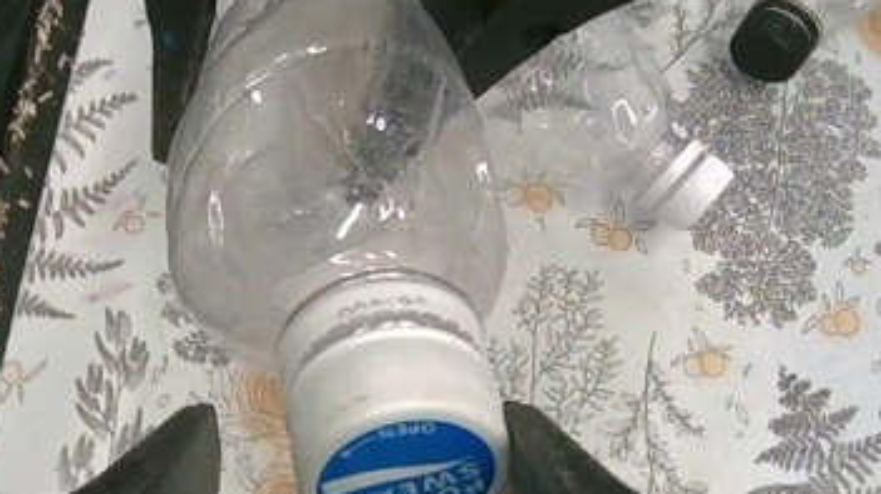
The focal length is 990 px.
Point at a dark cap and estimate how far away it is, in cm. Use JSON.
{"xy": [776, 38], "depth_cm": 38.9}
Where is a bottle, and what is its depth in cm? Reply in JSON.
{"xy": [335, 229], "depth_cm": 14.7}
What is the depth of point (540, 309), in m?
0.39
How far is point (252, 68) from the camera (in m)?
0.17
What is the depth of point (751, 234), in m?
0.40
